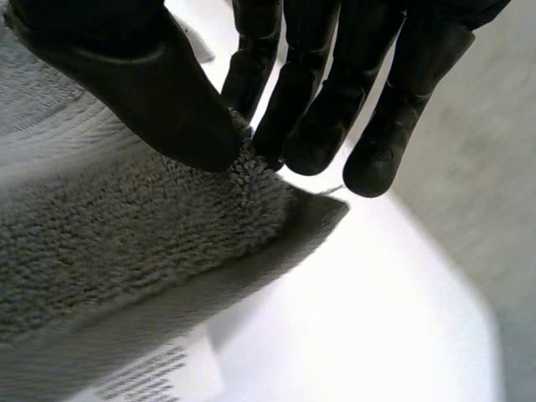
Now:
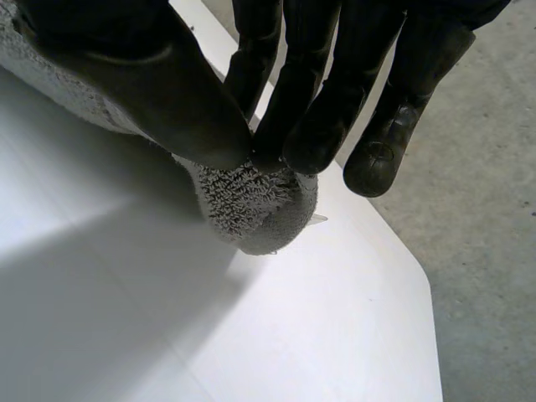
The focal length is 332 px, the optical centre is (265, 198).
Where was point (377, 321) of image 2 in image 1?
[422, 381]
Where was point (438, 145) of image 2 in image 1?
[504, 168]
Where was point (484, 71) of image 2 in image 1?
out of view
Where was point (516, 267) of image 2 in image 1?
out of view
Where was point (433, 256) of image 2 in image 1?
[499, 293]
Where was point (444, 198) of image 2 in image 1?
[512, 228]
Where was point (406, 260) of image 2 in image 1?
[465, 297]
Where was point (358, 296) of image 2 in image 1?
[399, 350]
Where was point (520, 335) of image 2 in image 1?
out of view
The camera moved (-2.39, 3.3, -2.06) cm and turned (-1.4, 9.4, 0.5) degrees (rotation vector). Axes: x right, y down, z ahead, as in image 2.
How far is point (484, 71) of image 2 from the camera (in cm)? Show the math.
Same point in image 1: out of view, so can't triangulate
Depth by eye ~ 53.1 cm
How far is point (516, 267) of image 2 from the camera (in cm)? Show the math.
Same point in image 1: out of view, so can't triangulate
Depth by eye ~ 59.5 cm
